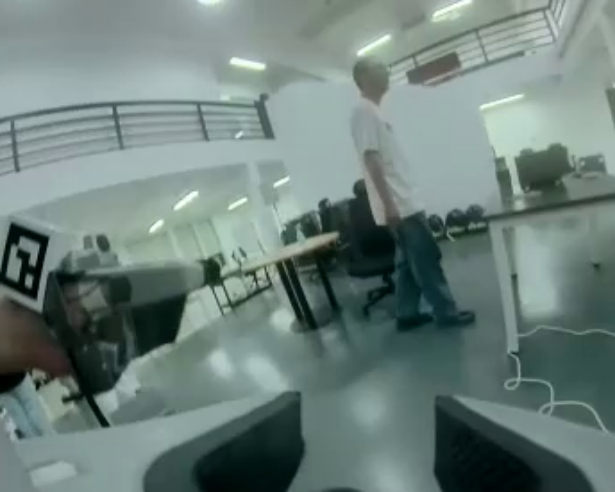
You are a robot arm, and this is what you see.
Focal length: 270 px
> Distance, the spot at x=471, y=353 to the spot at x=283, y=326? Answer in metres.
1.97 meters.
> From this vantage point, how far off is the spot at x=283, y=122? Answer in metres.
5.30 meters.
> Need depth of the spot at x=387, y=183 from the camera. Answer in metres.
1.44 meters.
